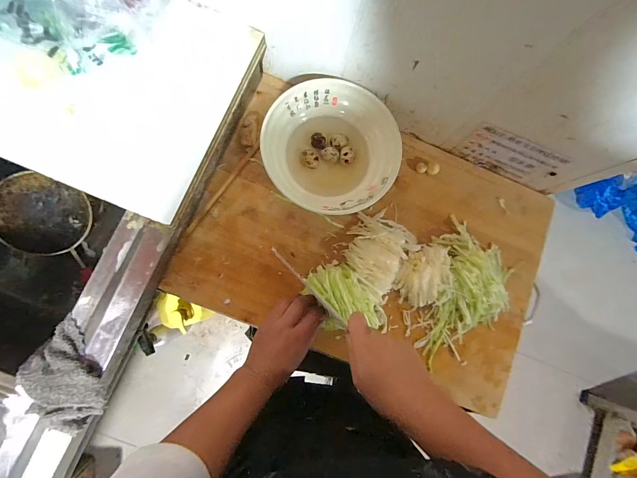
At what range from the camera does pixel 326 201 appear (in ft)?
1.510

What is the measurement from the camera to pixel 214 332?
1.153 meters

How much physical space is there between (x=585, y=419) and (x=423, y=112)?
142.4cm

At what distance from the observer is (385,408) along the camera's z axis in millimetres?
315

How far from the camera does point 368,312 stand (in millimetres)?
468

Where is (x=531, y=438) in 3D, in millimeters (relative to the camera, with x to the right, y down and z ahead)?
(929, 870, 1364)

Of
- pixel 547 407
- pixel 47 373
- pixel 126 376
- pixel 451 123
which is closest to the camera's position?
pixel 47 373

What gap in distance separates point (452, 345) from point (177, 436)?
398 mm

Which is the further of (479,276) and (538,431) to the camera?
(538,431)

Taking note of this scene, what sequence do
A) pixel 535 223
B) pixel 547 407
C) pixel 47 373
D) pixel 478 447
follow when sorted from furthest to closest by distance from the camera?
pixel 547 407 > pixel 535 223 > pixel 47 373 > pixel 478 447

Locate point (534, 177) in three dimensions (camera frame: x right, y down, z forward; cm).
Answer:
(36.1, -10.2, 52.3)

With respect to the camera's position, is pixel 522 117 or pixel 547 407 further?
pixel 547 407

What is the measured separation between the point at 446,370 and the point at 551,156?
361mm

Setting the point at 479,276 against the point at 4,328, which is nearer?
the point at 479,276

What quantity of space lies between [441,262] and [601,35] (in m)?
0.304

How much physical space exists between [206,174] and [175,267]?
0.479ft

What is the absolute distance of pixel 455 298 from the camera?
1.583 feet

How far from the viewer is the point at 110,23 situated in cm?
37.5

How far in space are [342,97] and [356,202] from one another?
169mm

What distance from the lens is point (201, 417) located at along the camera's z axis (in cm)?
33.7

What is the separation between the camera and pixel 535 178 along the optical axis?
1.715 ft

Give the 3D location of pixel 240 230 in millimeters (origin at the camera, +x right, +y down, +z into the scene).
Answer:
(-122, -14, 492)

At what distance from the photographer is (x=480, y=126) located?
1.513 feet
